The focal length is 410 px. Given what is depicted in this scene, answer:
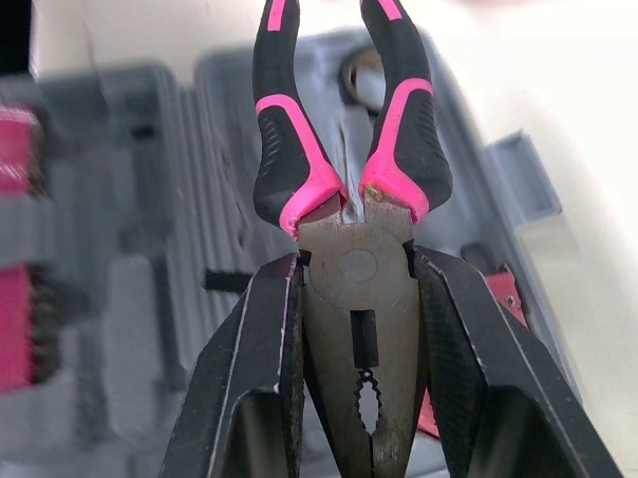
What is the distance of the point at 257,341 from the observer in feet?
0.207

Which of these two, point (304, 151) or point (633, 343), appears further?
point (633, 343)

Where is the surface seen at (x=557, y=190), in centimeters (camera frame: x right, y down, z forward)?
(11.5, -2.3, 19.9)

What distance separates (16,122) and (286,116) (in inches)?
6.04

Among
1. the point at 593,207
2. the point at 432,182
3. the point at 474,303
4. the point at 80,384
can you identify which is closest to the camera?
the point at 474,303

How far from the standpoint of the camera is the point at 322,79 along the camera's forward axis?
0.208 m

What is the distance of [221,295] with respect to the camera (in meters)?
0.162

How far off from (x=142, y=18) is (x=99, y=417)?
0.209 meters

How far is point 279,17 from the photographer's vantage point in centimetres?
11.5

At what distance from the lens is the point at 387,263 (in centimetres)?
8.4

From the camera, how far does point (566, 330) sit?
0.579 feet

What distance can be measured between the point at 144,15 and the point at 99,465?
0.228 meters

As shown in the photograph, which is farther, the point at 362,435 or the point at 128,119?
the point at 128,119

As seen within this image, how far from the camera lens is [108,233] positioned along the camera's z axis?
0.593 ft

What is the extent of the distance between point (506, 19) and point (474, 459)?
253 millimetres

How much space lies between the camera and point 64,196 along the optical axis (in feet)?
0.615

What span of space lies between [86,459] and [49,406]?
24 millimetres

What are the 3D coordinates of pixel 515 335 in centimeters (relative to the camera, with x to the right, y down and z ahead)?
(2.9, 1.4, 6.2)

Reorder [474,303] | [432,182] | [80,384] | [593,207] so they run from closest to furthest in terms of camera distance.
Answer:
1. [474,303]
2. [432,182]
3. [80,384]
4. [593,207]

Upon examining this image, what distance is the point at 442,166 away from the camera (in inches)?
3.75

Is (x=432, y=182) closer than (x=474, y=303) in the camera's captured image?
No

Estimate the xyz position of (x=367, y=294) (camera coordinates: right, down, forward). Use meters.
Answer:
(0.009, 0.011, 0.081)

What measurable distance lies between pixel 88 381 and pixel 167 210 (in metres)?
0.075
